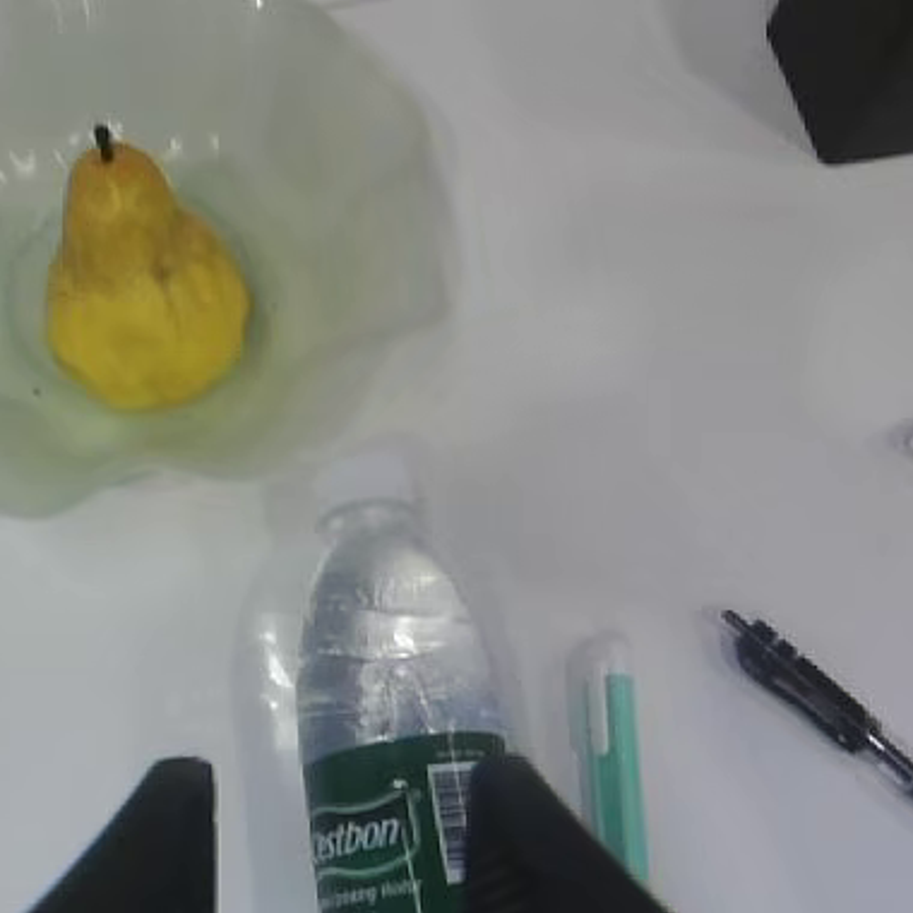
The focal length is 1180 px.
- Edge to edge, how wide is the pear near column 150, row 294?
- 2.7in
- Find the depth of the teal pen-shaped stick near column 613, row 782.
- 14.4in
